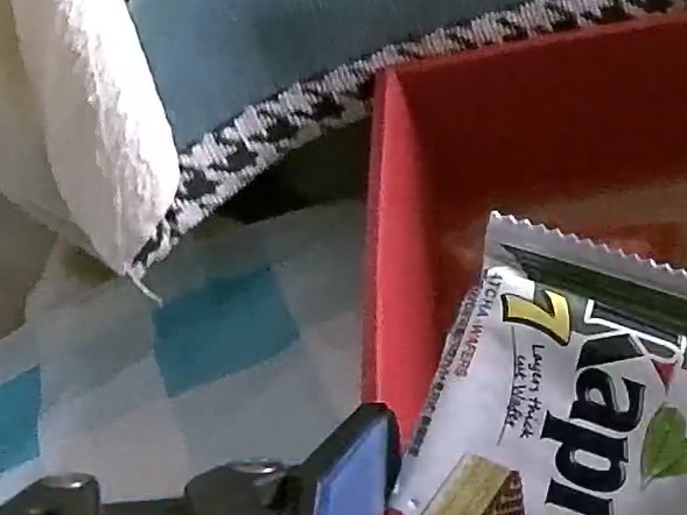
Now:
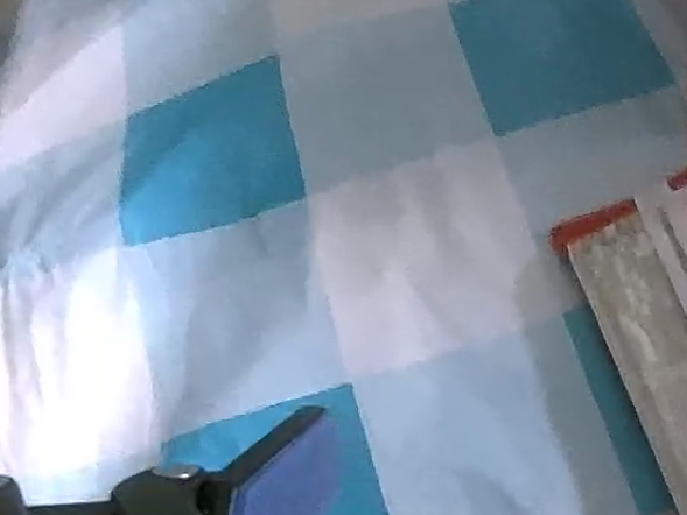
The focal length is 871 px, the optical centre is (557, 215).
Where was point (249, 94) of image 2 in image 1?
out of view
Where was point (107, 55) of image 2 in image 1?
out of view
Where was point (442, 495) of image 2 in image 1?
out of view
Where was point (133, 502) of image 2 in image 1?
on the gripper
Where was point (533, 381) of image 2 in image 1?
out of view
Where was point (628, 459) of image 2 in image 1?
out of view
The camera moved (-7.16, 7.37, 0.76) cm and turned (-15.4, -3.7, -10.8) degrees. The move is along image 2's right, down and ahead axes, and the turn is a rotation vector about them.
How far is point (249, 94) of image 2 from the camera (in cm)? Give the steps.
Match in image 1: out of view, so can't triangulate
Depth by eye: about 25.3 cm
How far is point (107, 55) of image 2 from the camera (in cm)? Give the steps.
Match in image 1: out of view, so can't triangulate
Depth by eye: about 26.5 cm
